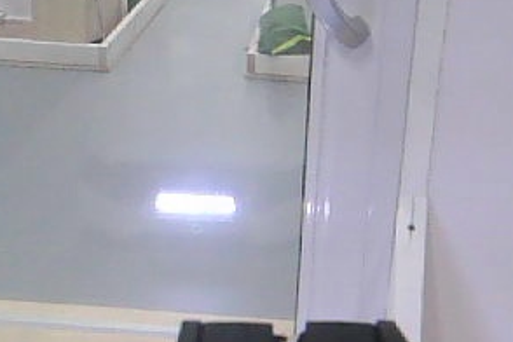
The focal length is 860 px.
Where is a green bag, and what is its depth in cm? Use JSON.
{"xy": [285, 30], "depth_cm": 95.7}
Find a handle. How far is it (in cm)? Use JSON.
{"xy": [351, 30], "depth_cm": 89.7}
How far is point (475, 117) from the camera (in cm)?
95.6
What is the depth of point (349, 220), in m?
1.01
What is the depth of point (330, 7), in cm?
87.5
